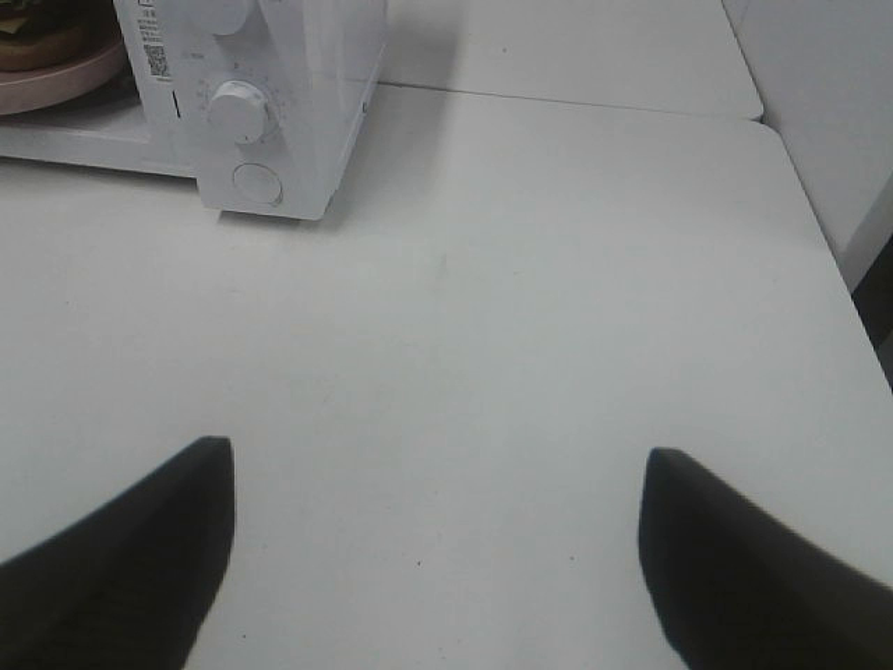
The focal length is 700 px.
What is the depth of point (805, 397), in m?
0.446
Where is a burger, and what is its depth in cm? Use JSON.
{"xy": [45, 34], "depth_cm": 52.8}
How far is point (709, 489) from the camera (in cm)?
10.3
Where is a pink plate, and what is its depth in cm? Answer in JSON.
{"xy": [35, 90], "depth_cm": 50.1}
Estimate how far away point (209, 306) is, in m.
0.475
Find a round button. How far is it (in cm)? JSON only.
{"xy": [258, 184], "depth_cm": 50.8}
